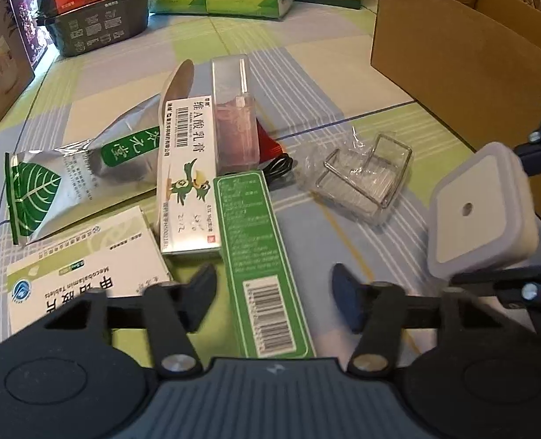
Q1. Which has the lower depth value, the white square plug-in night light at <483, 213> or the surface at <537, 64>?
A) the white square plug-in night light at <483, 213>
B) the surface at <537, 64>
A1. A) the white square plug-in night light at <483, 213>

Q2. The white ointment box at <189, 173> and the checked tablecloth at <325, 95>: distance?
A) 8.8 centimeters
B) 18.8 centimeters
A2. B) 18.8 centimeters

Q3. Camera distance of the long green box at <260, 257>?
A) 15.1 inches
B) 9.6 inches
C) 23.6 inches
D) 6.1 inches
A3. D) 6.1 inches

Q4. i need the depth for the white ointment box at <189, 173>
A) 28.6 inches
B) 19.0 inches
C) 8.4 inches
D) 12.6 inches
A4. C) 8.4 inches

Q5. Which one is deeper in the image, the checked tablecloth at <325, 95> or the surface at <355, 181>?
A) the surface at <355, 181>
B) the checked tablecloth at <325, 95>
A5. B) the checked tablecloth at <325, 95>

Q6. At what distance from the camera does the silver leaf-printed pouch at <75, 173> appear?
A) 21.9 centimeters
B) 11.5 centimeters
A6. A) 21.9 centimeters

